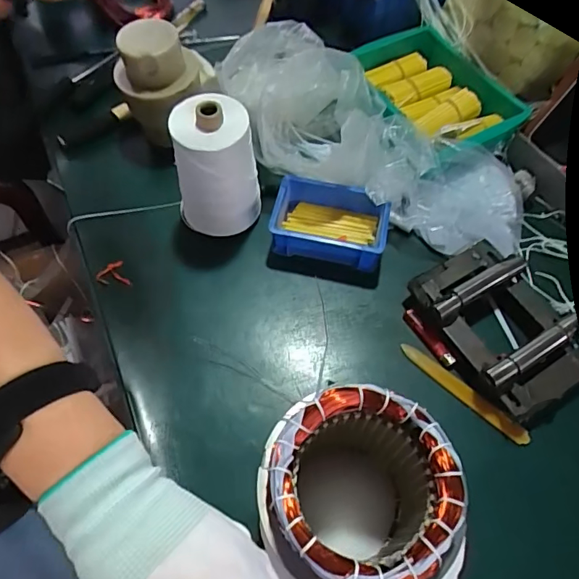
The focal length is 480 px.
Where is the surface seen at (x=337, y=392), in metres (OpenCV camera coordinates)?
(0.037, 0.078, 0.366)

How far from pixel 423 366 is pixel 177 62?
47.4cm

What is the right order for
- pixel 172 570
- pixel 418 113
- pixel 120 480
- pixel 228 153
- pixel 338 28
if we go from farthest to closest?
pixel 338 28 > pixel 418 113 > pixel 228 153 > pixel 120 480 > pixel 172 570

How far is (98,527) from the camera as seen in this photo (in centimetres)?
23.6

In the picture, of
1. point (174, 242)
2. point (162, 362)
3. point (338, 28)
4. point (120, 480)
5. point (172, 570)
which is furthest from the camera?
point (338, 28)

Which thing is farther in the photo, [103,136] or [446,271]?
[103,136]

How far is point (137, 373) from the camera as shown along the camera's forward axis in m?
0.56

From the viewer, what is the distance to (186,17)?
2.662 ft

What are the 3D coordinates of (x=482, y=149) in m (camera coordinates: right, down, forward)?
(0.259, -0.189, 0.647)

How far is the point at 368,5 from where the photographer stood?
0.79m

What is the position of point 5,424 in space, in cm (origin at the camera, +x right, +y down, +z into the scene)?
(-14.4, 6.9, 24.4)

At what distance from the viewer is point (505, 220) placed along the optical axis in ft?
2.07

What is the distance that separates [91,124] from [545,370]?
73.4 centimetres

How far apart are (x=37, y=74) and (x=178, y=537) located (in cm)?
85.5

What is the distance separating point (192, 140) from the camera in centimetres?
52.2

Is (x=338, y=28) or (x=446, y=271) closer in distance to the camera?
(x=446, y=271)

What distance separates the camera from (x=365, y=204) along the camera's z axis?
62.9cm

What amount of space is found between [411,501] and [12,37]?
2.897 ft

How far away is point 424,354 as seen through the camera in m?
0.57

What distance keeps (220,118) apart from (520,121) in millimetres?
418

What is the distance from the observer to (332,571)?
1.013ft

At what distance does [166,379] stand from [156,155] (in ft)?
1.08

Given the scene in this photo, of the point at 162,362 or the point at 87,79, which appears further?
the point at 87,79
